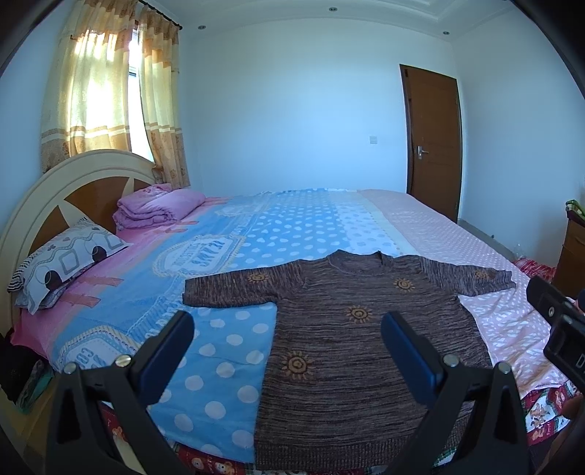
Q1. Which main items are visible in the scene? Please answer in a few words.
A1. Bed, garment, pillow, blanket, curtains, door.

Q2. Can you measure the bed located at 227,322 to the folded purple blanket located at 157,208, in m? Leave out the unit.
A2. 1.011

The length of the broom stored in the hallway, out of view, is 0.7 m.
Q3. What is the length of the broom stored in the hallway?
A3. The broom stored in the hallway is 0.7 m long.

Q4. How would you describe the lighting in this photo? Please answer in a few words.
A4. Daylight, bright near the window.

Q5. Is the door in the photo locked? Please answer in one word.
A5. Indeterminable

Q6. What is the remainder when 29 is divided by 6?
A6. The remainder when 29 is divided by 6 is 5.

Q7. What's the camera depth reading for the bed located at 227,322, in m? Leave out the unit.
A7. 0.428

